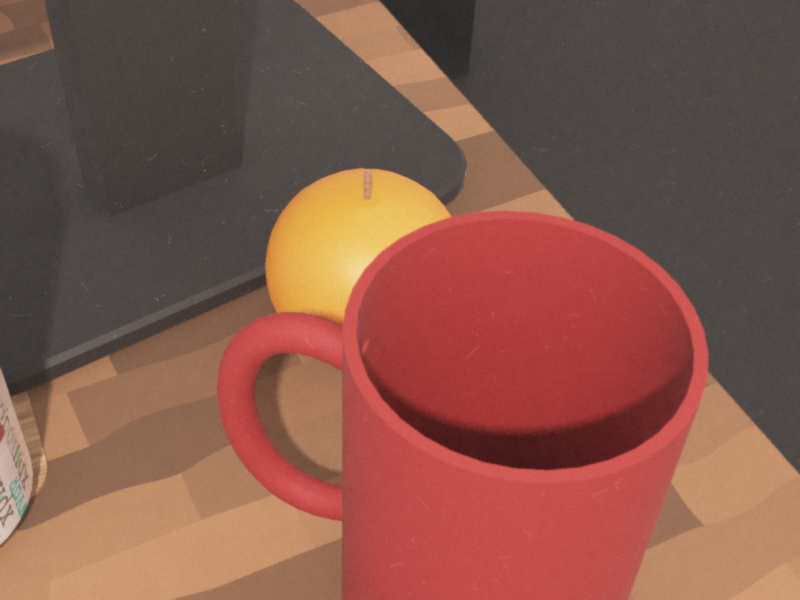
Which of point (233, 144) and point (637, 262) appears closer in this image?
point (637, 262)

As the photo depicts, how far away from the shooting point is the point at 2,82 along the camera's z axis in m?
0.472

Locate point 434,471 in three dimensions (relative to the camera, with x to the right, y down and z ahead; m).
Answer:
(0.007, 0.034, 0.225)

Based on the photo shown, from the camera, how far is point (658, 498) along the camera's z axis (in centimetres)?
24.7

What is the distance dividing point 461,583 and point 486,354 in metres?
0.076

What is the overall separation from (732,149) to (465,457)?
1.874 metres

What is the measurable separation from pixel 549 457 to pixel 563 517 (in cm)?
10.3

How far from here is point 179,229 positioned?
414mm

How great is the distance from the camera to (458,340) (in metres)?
0.300

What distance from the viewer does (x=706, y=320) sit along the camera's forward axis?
5.546 ft

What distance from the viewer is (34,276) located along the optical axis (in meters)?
0.394

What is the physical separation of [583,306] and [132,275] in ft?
0.590

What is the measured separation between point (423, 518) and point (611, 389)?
78mm

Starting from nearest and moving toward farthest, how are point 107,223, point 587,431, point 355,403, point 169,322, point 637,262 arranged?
point 355,403
point 637,262
point 587,431
point 169,322
point 107,223

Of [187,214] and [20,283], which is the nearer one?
[20,283]

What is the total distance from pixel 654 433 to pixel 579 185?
5.429 feet

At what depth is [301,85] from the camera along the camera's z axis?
1.572 feet

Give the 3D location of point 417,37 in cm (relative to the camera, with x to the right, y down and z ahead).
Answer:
(3.1, -46.3, 198.9)

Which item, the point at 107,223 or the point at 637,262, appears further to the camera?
the point at 107,223

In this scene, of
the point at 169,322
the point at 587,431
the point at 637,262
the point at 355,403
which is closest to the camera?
the point at 355,403

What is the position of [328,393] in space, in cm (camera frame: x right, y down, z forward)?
(-2.4, 3.1, 37.7)

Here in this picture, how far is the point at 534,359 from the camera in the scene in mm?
306

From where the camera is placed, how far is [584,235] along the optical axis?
269 mm
